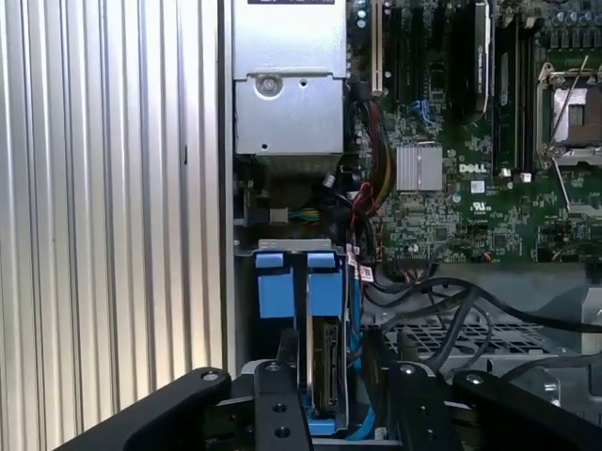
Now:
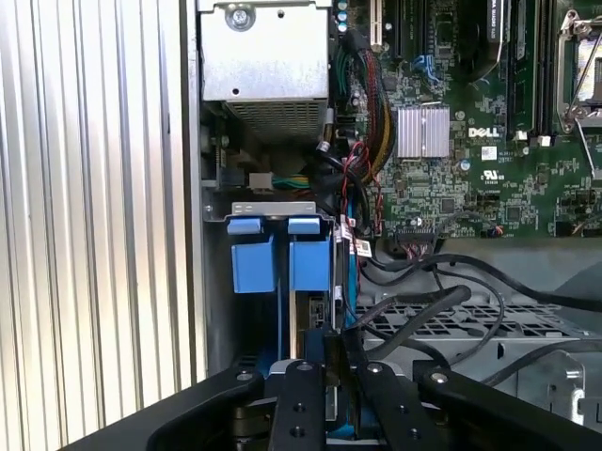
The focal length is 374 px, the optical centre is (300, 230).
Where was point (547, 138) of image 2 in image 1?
[529, 175]
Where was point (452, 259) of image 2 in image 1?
[445, 282]
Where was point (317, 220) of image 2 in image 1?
[332, 255]
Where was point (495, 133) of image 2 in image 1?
[482, 169]
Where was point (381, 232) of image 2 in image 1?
[381, 258]
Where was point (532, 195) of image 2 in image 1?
[516, 225]
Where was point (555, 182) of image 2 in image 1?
[536, 213]
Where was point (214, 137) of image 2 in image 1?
[242, 181]
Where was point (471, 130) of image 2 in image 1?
[461, 166]
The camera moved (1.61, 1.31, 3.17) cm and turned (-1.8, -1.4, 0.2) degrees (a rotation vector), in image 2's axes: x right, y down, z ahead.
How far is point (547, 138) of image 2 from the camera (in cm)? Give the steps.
In image 1: (529, 175)
Lens distortion: small
Corrected for the turn = (529, 175) rotated by (1.8, 1.4, -0.2) degrees = (543, 161)
Shift in y = 161 - 138 = 23 px
Pixels from centre = 161 - 230 = -69 px
Depth = (focal length * move down - pixels from centre * move ahead) / shift = (374 * 1.31 - (-69) * 3.17) / 23 = (489.94 - (-218.73)) / 23 = 708.67 / 23 = 30.8 cm
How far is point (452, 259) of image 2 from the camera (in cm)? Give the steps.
In image 1: (445, 282)
Lens distortion: small
Corrected for the turn = (445, 282) rotated by (1.8, 1.4, -0.2) degrees = (455, 270)
Shift in y = 270 - 259 = 11 px
Pixels from centre = 270 - 230 = 40 px
Depth = (focal length * move down - pixels from centre * move ahead) / shift = (374 * 1.31 - 40 * 3.17) / 11 = (489.94 - 126.8) / 11 = 363.14 / 11 = 33.0 cm
